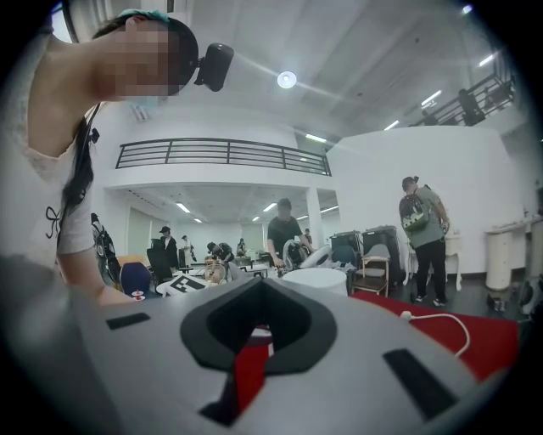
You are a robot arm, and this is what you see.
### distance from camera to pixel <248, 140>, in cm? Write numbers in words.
three hundred two centimetres

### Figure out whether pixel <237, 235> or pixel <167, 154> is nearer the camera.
pixel <167, 154>

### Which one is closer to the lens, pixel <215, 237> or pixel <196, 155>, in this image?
pixel <196, 155>

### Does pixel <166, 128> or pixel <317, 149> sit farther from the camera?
pixel <317, 149>

